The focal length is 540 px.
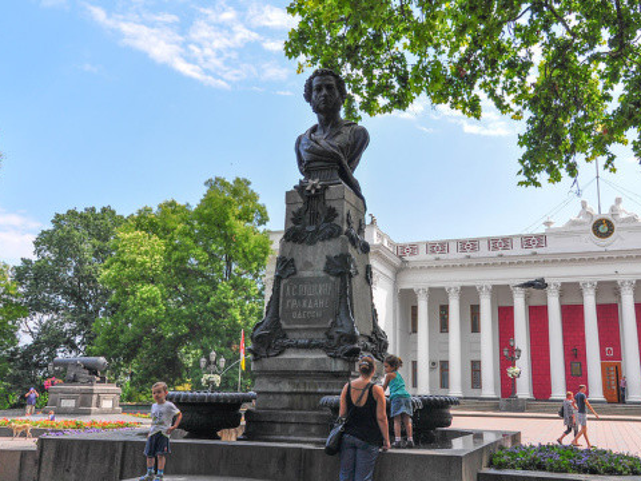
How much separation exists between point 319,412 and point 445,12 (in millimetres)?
5707

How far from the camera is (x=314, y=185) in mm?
6753

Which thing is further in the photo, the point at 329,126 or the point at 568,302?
the point at 568,302

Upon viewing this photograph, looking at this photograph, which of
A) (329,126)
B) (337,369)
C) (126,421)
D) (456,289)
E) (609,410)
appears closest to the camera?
(337,369)

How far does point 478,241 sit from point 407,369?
1062 centimetres

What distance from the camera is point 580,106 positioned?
8.39m

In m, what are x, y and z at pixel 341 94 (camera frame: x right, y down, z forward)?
(0.28, -1.96, 7.27)

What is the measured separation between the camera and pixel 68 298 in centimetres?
4205

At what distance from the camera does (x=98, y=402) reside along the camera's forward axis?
21250 mm

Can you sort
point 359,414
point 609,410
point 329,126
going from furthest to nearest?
point 609,410, point 329,126, point 359,414

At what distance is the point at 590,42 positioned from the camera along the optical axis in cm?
825

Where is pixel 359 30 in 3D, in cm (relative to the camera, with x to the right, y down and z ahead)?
(57, -302, 779)

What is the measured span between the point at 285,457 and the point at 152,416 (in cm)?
152

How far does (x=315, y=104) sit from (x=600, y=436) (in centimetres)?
1579

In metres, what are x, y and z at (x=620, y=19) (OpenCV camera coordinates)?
(4.01, -2.96, 7.06)

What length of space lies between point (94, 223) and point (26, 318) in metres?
8.48

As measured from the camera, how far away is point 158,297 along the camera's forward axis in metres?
29.7

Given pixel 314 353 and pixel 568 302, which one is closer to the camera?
pixel 314 353

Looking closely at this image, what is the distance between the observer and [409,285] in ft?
126

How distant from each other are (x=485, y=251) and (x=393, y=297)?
7.20 m

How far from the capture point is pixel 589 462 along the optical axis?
5.45 metres

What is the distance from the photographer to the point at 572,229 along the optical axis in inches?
1410

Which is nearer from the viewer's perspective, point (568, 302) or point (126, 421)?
point (126, 421)
